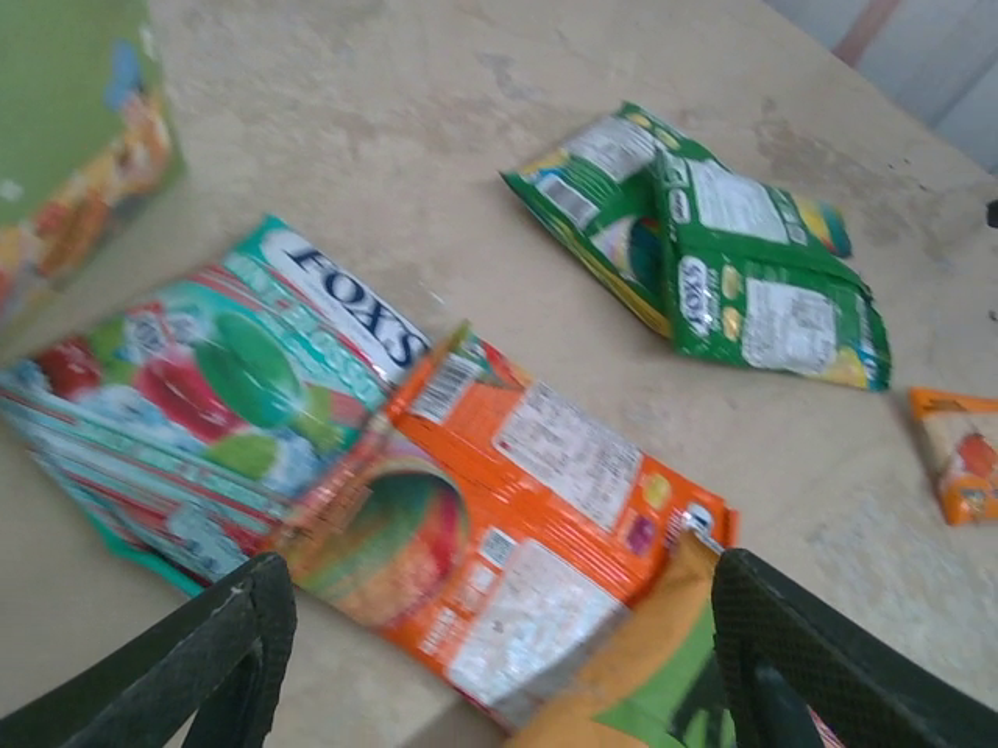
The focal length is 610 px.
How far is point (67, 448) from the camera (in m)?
0.213
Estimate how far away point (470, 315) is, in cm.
31.9
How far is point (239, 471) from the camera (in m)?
0.221
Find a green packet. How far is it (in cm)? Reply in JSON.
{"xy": [760, 299], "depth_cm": 33.4}
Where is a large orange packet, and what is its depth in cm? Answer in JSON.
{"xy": [490, 529], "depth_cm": 23.0}
